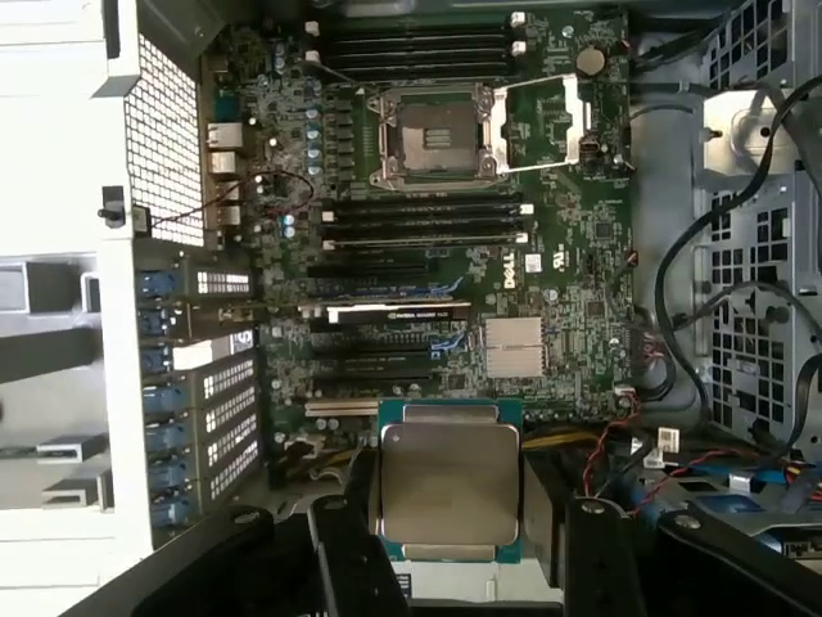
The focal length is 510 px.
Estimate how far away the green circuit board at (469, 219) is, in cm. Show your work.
True span ≈ 28.9 cm
Edge pixels: (245, 231), (630, 211)
Span in pixels = √((630 - 245)² + (231 - 211)²) = 386 px
Depth = focal length · true span / span in pixels = 510 · 28.9 / 386 = 38.2 cm
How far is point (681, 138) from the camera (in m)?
0.391
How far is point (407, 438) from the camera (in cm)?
15.9
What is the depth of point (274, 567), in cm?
9.9
